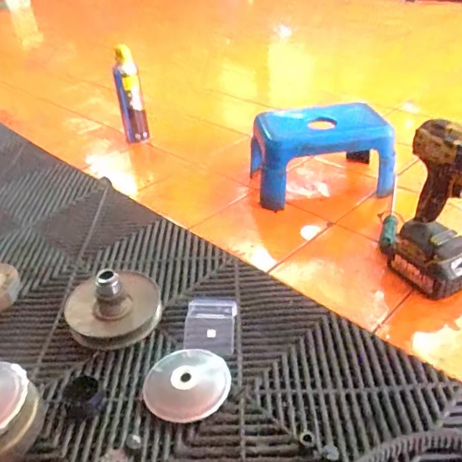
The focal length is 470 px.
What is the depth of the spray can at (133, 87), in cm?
118.4
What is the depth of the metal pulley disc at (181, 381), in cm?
60.1
